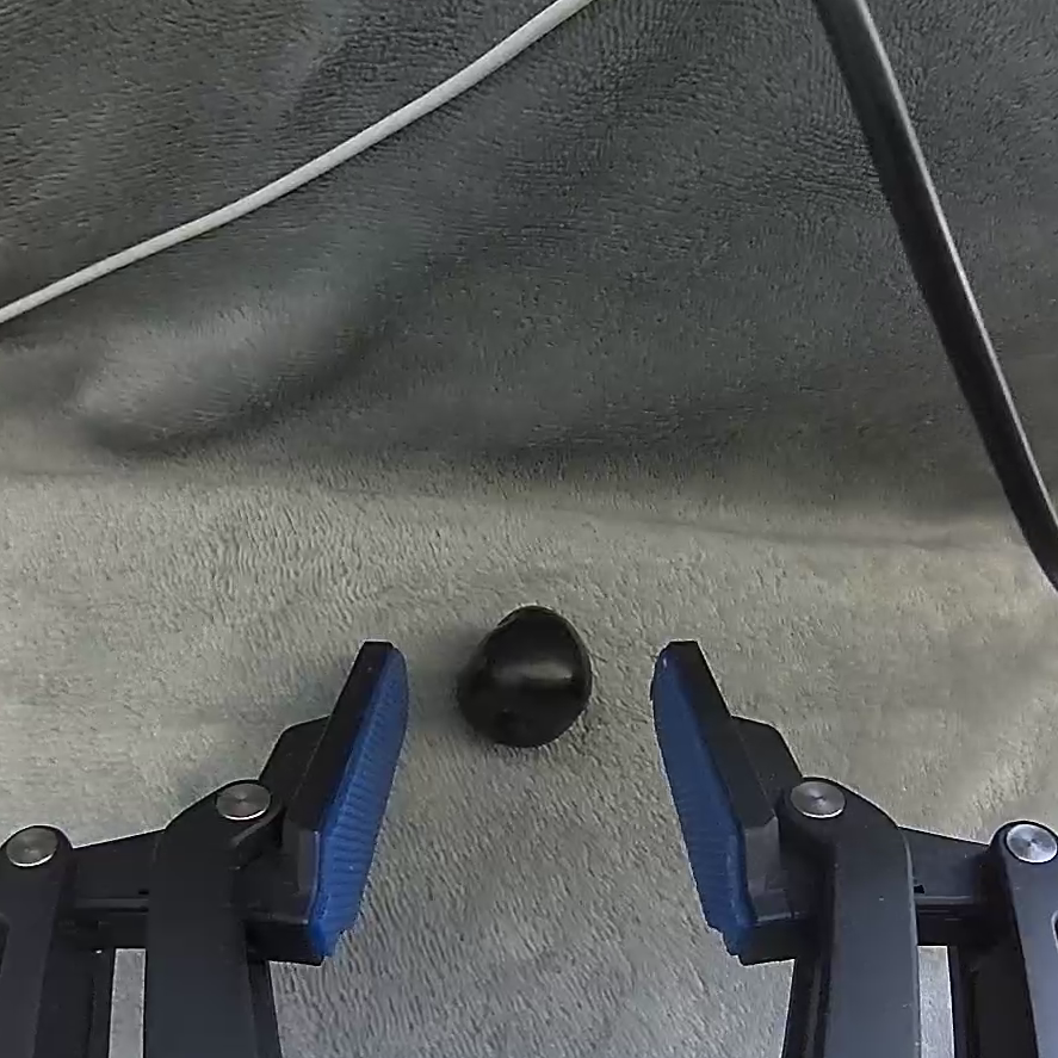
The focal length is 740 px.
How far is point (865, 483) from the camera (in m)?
0.201
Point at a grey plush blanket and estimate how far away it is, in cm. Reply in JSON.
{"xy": [91, 494], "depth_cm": 12.3}
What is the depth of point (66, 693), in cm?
10.6
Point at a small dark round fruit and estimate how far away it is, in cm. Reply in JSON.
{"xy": [529, 678], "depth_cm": 11.6}
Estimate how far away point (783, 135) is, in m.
0.110
